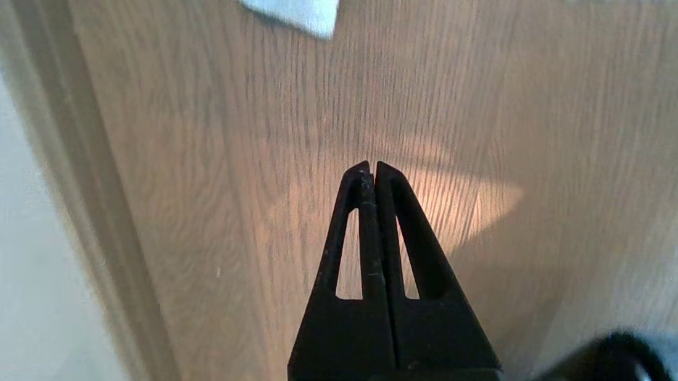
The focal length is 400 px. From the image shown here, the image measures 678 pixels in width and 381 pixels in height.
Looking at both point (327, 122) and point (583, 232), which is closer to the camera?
point (327, 122)

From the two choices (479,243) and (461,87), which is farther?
(479,243)

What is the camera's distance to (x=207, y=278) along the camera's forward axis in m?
0.48

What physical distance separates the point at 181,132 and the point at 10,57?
134 millimetres

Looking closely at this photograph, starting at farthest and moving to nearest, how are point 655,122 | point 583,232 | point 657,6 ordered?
point 583,232 → point 655,122 → point 657,6

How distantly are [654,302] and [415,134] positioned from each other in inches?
14.44

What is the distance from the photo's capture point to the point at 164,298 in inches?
19.48

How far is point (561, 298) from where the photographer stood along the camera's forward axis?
1.554 feet

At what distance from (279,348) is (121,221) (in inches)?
10.31

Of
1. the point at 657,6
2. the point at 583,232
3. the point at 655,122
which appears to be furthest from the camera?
the point at 583,232

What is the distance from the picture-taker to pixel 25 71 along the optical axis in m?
0.29

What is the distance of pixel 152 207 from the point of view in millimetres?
425

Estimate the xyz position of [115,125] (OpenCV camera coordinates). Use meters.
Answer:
(-0.210, -0.061, 0.377)

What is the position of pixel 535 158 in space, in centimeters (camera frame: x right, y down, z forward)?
(18.6, -3.0, 38.4)

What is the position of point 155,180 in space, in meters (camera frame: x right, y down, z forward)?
(-0.187, -0.010, 0.408)

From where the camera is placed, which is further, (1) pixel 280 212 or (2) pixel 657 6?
(1) pixel 280 212

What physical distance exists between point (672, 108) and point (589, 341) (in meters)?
0.31

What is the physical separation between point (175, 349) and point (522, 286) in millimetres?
457

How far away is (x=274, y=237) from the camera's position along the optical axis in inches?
17.42

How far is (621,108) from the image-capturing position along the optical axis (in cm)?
35.5

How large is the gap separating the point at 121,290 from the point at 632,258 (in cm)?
55.5

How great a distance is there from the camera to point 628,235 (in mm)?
425

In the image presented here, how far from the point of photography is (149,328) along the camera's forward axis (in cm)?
48.7
